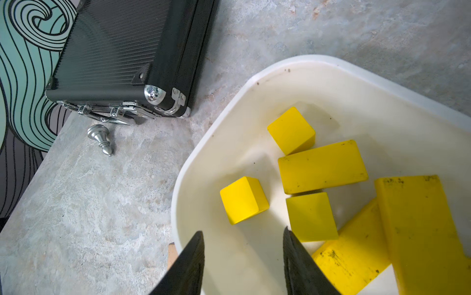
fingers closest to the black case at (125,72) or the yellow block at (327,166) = The yellow block.
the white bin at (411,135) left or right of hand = Right.
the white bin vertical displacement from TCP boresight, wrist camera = Up: 49 mm.
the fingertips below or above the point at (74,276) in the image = Above.
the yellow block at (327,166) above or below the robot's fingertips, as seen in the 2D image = Above.
